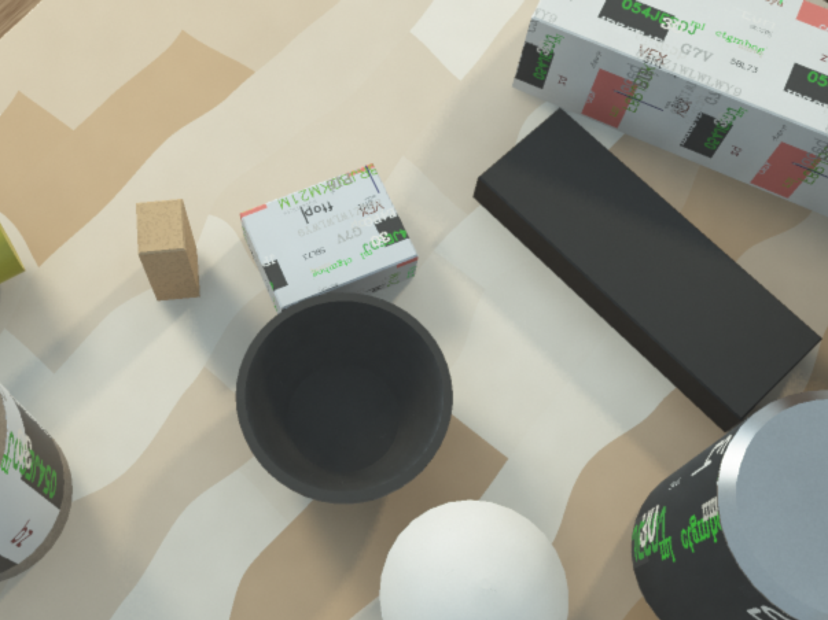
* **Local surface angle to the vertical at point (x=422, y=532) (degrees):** 34°
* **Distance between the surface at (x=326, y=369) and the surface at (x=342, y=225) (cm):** 6.0 cm
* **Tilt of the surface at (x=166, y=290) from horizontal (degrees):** 90°
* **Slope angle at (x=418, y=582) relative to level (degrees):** 40°
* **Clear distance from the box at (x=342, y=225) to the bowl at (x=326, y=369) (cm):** 0.8 cm
